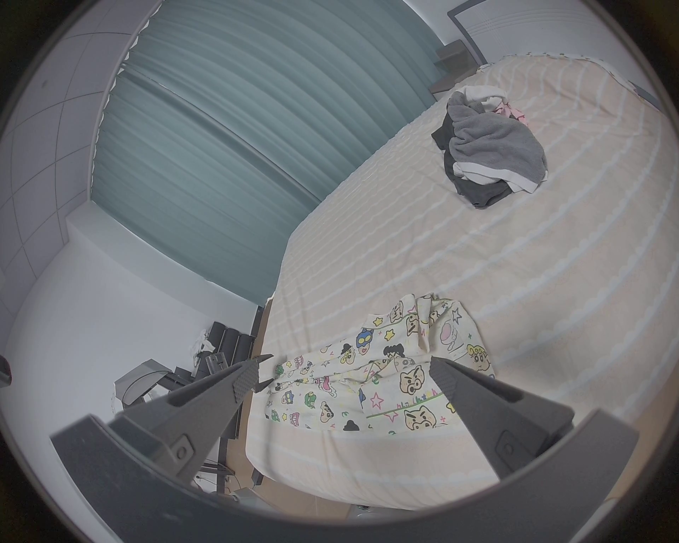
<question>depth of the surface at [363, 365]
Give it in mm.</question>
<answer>355 millimetres</answer>
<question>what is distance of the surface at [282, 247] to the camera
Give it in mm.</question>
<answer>1865 millimetres</answer>
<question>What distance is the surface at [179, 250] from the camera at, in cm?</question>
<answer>169 centimetres</answer>
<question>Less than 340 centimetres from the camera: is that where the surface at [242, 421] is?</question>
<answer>yes</answer>
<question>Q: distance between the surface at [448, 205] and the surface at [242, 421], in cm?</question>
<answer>235 centimetres</answer>
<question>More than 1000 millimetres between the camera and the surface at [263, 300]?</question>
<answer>yes</answer>
